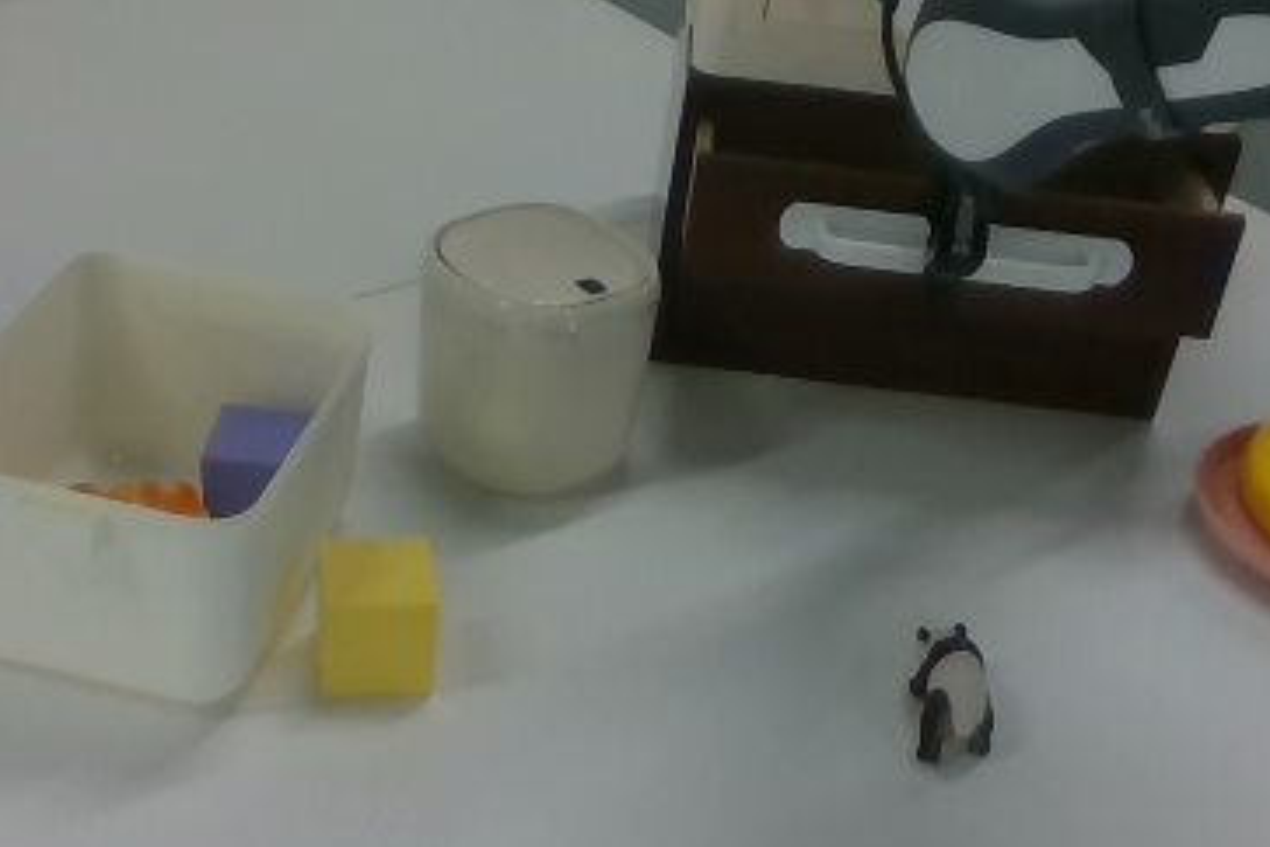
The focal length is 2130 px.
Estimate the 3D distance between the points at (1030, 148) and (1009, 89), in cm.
3.1
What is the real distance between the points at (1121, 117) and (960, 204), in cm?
27.4
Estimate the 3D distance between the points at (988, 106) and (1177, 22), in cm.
10.7
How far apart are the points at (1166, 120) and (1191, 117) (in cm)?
1.3
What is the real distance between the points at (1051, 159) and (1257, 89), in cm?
12.3
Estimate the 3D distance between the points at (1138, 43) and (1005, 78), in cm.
7.2
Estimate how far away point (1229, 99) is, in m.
0.824
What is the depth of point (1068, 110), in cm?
89.1
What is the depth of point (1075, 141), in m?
0.906
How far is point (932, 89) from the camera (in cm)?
94.1
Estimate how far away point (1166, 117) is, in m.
0.853
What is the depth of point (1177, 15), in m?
0.826
